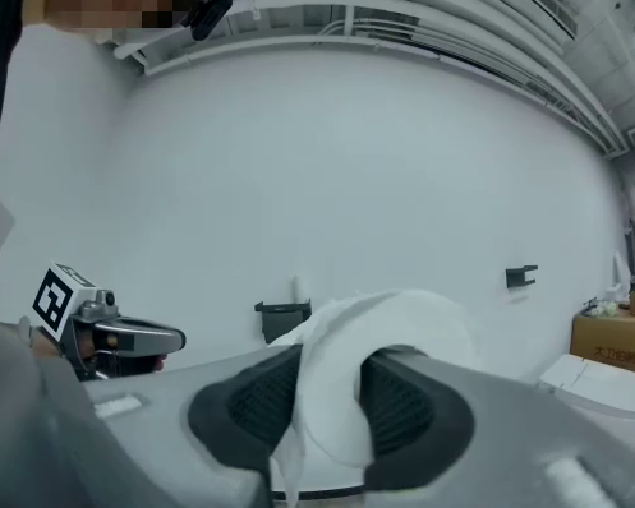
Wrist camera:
the surface at (x=486, y=317) depth (from camera) (inches):
29.0
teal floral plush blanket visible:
No
holder pixel:
(x=283, y=318)
camera proximity the surface at (x=193, y=301) vs the surface at (x=230, y=88):
surface at (x=193, y=301)
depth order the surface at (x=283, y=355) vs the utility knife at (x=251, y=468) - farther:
No utility knife in view
